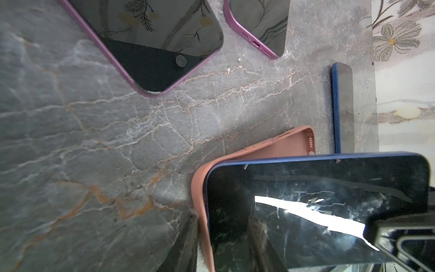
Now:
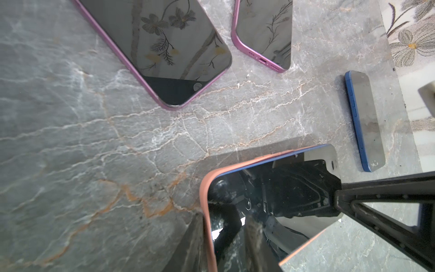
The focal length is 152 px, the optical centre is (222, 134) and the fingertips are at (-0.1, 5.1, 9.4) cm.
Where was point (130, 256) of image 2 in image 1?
[103, 261]
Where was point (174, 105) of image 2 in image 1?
[154, 92]
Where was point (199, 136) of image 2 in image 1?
[183, 128]
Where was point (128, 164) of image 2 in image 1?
[97, 162]
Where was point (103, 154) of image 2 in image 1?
[62, 150]
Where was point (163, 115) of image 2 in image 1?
[140, 103]
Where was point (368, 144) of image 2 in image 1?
[342, 135]
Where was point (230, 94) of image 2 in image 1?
[219, 80]
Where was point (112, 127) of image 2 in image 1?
[72, 116]
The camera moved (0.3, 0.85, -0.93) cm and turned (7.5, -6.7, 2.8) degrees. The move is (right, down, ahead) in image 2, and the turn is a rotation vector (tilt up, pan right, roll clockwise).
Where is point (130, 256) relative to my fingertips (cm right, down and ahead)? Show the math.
Same point in image 1: (103, 261)
Lens distortion: small
Without the rotation = (103, 261) rotated by (-7.5, 6.7, -2.8) degrees = (124, 292)
Parallax in y = 292 - 256 = 36 px
Pixels from centre = 292 - 134 = 158 px
Depth = (focal length * move down - pixels from centre * move ahead) / parallax = (152 * 0.85 - 158 * (-0.93)) / 36 = (129.2 - (-146.94)) / 36 = 276.14 / 36 = 7.7 cm
Right of the camera ≈ -4.7 cm
Down from the camera ≈ 5.8 cm
Offset = (right, down, depth) - fingertips = (-4.7, 5.8, 7.7) - (-0.1, 5.1, 9.4) = (-4.6, 0.7, -1.7) cm
Between the fingers? maybe
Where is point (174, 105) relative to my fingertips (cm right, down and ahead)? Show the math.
Same point in image 1: (154, 92)
Lens distortion: small
Without the rotation = (154, 92) rotated by (-7.5, 6.7, -2.8) degrees = (174, 117)
Parallax in y = 117 - 105 = 12 px
Pixels from centre = 117 - 134 = -17 px
Depth = (focal length * move down - pixels from centre * move ahead) / parallax = (152 * 0.85 - (-17) * (-0.93)) / 12 = (129.2 - 15.81) / 12 = 113.39 / 12 = 9.4 cm
Right of the camera = (x - centre x) * depth / focal length = (174 - 222) * 9.4 / 152 = -3.0 cm
Down from the camera = (y - centre y) * depth / focal length = (105 - 134) * 9.4 / 152 = -1.8 cm
Offset = (right, down, depth) - fingertips = (-3.0, -1.8, 9.4) - (-0.1, 5.1, 9.4) = (-2.9, -6.9, 0.0) cm
Between the fingers? no
